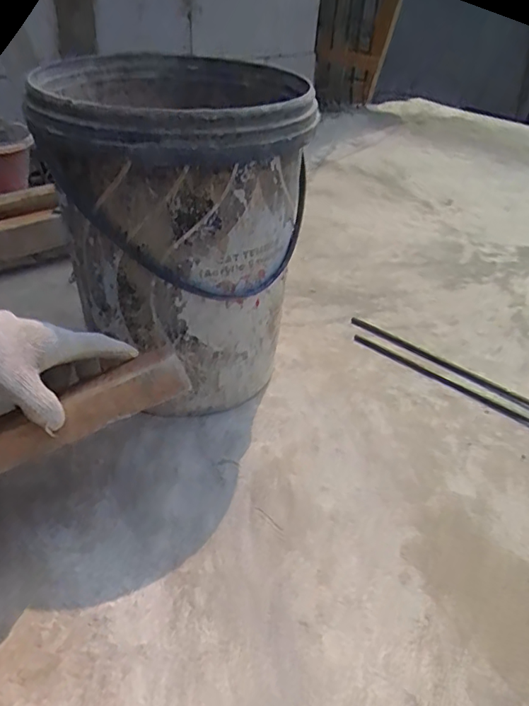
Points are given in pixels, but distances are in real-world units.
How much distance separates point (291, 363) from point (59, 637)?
0.475 metres

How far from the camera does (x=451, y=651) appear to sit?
1.590ft

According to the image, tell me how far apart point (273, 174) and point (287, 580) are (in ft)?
1.374

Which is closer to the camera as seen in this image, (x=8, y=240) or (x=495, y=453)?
(x=495, y=453)

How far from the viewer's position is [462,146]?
1.794 m

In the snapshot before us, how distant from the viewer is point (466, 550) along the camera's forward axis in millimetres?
566

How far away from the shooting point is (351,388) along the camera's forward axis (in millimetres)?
779

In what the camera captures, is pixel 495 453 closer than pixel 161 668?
No

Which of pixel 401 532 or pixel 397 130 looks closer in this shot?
pixel 401 532

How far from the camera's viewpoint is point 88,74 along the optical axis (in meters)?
0.671

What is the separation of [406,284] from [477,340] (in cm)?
20.3

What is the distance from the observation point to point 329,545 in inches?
22.27

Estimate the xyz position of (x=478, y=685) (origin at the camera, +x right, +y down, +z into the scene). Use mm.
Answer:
(184, 286, 461)

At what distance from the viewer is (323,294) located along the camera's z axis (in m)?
0.997

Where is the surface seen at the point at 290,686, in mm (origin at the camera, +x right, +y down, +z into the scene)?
(22, 284, 456)

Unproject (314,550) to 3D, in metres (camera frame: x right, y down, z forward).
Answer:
(0.052, 0.206, 0.562)

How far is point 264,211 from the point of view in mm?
578

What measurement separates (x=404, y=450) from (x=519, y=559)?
0.173 meters

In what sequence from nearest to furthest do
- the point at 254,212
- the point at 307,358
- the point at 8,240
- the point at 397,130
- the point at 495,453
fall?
the point at 254,212, the point at 495,453, the point at 307,358, the point at 8,240, the point at 397,130

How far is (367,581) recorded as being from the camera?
1.754 ft

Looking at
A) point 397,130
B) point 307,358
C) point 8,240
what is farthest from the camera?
point 397,130

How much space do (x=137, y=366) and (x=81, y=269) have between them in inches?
7.32

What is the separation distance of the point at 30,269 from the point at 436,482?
847mm
